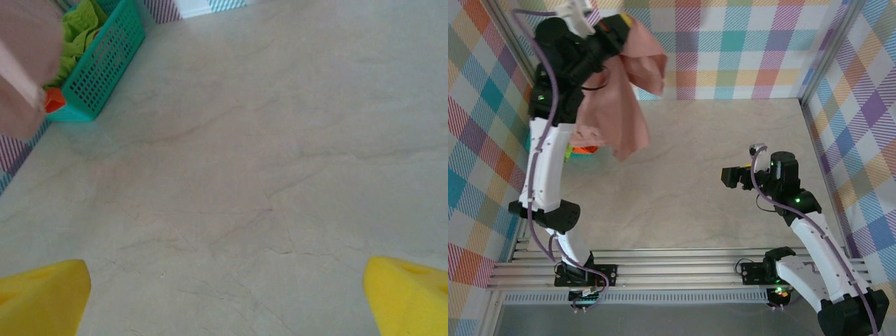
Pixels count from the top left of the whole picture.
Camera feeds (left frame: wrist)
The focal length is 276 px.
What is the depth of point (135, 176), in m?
0.462
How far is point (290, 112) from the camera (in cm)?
38.9
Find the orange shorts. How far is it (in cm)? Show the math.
Pixel: (54, 100)
Edge pixels: (48, 88), (57, 109)
Apparent size = sqrt((57 - 48)^2 + (109 - 88)^2) = 23 px
True size ≈ 4.1 cm
Distance from the camera = focal length * true size / apparent size = 276 * 4.1 / 23 = 49.2 cm
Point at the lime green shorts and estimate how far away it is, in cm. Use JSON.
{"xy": [80, 28], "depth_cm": 67.5}
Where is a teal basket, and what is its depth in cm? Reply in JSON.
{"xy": [105, 63], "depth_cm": 59.3}
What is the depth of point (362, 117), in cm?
33.7
